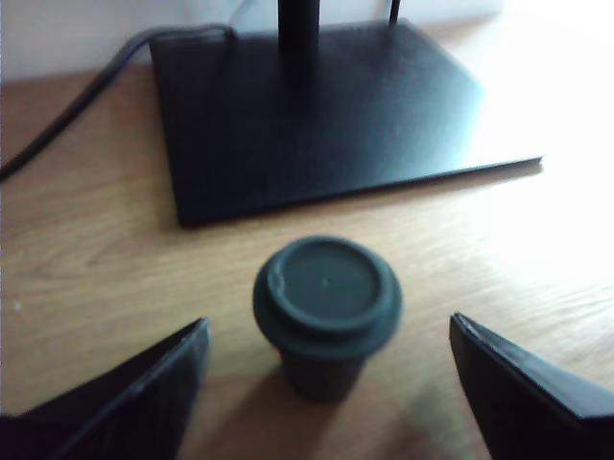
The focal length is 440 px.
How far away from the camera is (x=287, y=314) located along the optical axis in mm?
96

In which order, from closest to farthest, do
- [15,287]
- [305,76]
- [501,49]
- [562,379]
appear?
[562,379] → [15,287] → [305,76] → [501,49]

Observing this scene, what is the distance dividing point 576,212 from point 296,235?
0.120m

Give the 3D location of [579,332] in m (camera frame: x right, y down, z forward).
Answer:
(0.090, 0.033, 0.143)

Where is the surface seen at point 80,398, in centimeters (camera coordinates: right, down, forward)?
(-4.5, 3.3, 8.7)

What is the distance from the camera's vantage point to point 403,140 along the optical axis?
21.1 cm

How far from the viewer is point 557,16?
0.380 metres

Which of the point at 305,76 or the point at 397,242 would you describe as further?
the point at 305,76

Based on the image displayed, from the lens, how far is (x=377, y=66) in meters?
0.263

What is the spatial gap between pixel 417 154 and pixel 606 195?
0.278 ft

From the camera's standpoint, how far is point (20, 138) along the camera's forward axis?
224 millimetres

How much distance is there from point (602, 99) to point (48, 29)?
336 mm

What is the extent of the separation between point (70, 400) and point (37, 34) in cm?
25.8

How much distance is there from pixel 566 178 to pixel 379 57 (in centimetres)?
13.1

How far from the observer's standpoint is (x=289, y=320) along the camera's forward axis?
96mm

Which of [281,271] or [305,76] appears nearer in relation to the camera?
[281,271]

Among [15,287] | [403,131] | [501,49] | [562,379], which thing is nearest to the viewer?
[562,379]

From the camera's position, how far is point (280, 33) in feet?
0.880

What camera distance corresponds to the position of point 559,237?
0.576 feet

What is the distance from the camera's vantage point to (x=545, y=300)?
15.3cm

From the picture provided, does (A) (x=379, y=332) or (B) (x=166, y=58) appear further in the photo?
(B) (x=166, y=58)

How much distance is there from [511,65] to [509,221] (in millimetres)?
171

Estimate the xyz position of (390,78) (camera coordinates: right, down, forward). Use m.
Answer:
(0.049, -0.088, 0.253)
